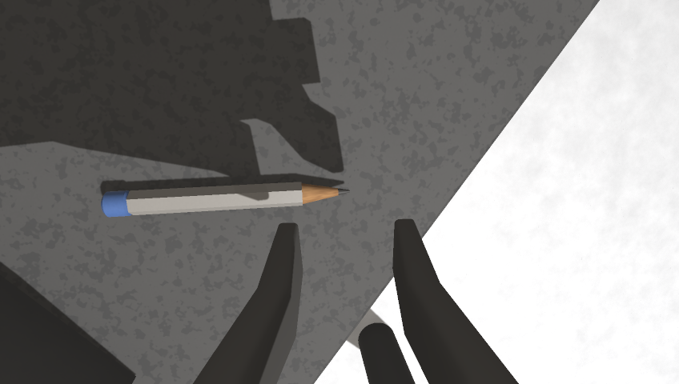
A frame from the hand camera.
In this image, is the point at (x=419, y=182) over 14 inches away from the camera?
=> Nope.
In this image, is the pencil seen at (x=213, y=198) over 10 inches away from the camera?
=> Nope.
In this image, is the point at (x=531, y=214) over 19 inches away from the camera?
=> Yep.
In this image, is the point at (x=429, y=218) over 5 inches away from the camera?
=> Yep.
In this image, is the point at (x=596, y=114) over 80 inches away from the camera?
=> Nope.
In this image, is the point at (x=540, y=310) over 30 inches away from the camera?
=> Yep.
Does the camera see the point at (x=649, y=100) from a shorter distance than the point at (x=633, y=373)?
=> Yep.
how far is it the point at (x=540, y=310) to the pencil seen at (x=213, y=198)
Use inches.
=> 41.7 inches.
